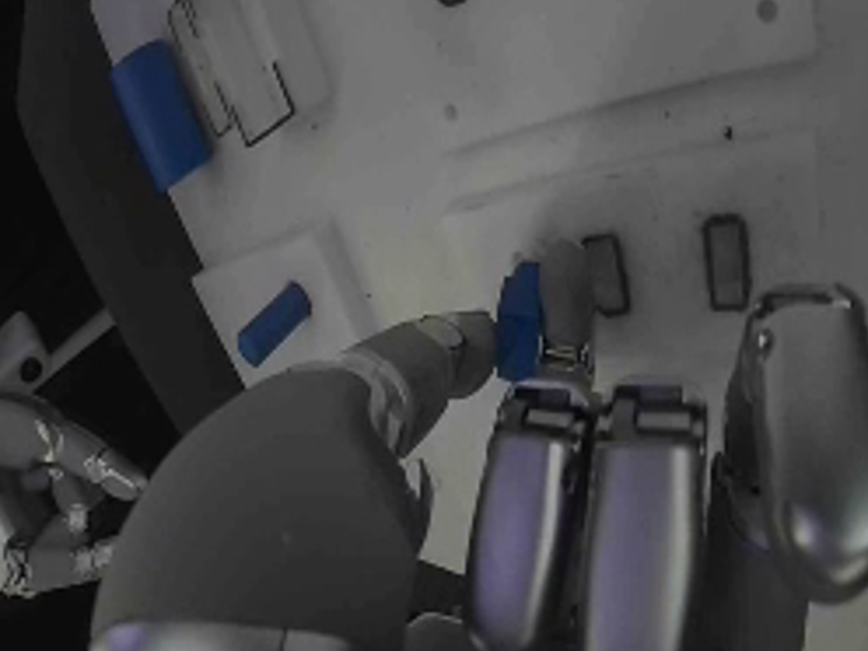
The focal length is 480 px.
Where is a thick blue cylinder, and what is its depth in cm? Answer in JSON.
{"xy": [152, 92], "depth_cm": 19.2}
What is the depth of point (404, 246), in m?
0.186
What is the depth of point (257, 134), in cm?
17.3
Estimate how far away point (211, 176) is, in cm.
23.6
